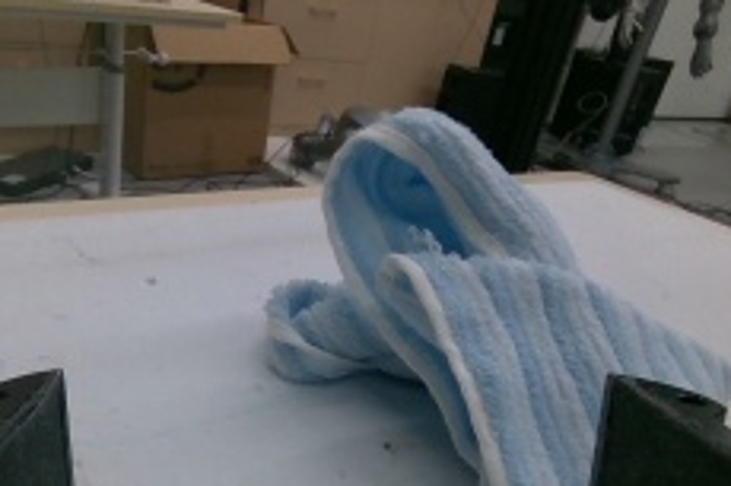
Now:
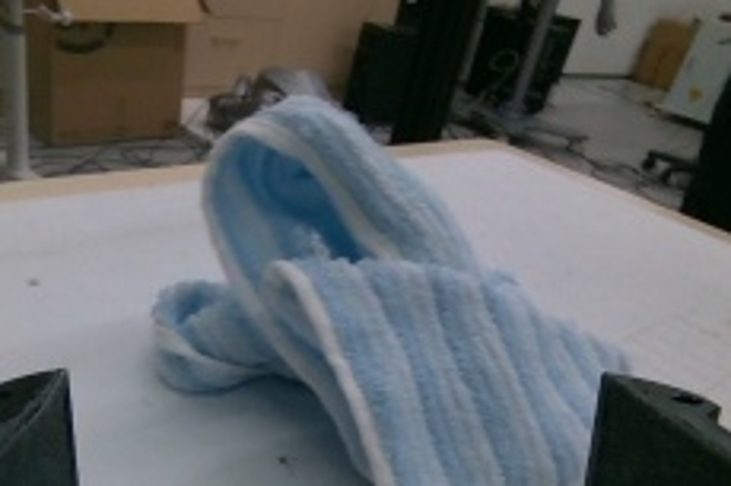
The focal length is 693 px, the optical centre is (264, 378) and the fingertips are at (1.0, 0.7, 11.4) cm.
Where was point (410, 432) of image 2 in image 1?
[516, 415]
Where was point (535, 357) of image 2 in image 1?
[639, 354]
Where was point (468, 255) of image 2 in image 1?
[572, 261]
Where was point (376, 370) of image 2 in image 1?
[485, 355]
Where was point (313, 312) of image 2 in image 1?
[426, 299]
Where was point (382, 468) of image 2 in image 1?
[490, 446]
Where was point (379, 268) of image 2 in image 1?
[489, 264]
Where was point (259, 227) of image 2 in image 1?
[372, 228]
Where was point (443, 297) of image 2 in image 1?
[550, 293]
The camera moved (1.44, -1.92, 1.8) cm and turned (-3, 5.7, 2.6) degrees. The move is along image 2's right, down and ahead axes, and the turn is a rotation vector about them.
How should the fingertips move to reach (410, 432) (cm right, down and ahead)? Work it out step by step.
In image 1: (516, 415)
Lens distortion: small
Corrected for the turn = (516, 415) rotated by (3, -5.7, -2.6) degrees = (441, 369)
Parallax in y = 369 - 432 = -63 px
Pixels from centre = 369 - 378 = -9 px
Depth = (focal length * move down - pixels from centre * move ahead) / parallax = (693 * (-1.92) - (-9) * 1.8) / (-63) = (-1330.56 - (-16.2)) / (-63) = -1314.36 / (-63) = 20.9 cm
Right of the camera = (x - centre x) * depth / focal length = (410 - 264) * 20.9 / 693 = 4.4 cm
Down from the camera = (y - centre y) * depth / focal length = (432 - 378) * 20.9 / 693 = 1.6 cm
Offset = (right, down, depth) - fingertips = (4.4, 1.6, 20.9) - (1.0, 0.7, 11.4) = (3.4, 0.9, 9.5) cm
Between the fingers? no
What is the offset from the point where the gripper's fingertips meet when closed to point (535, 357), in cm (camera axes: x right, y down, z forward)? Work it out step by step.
In image 1: (639, 354)
Lens distortion: small
Corrected for the turn = (639, 354) rotated by (3, -5.7, -2.6) degrees = (553, 305)
Parallax in y = 305 - 357 = -52 px
Pixels from centre = 305 - 378 = -73 px
Depth = (focal length * move down - pixels from centre * move ahead) / parallax = (693 * (-1.92) - (-73) * 1.8) / (-52) = (-1330.56 - (-131.4)) / (-52) = -1199.16 / (-52) = 23.1 cm
Right of the camera = (x - centre x) * depth / focal length = (535 - 264) * 23.1 / 693 = 9.0 cm
Down from the camera = (y - centre y) * depth / focal length = (357 - 378) * 23.1 / 693 = -0.7 cm
Offset = (right, down, depth) - fingertips = (9.0, -0.7, 23.1) - (1.0, 0.7, 11.4) = (8.0, -1.4, 11.7) cm
Between the fingers? no
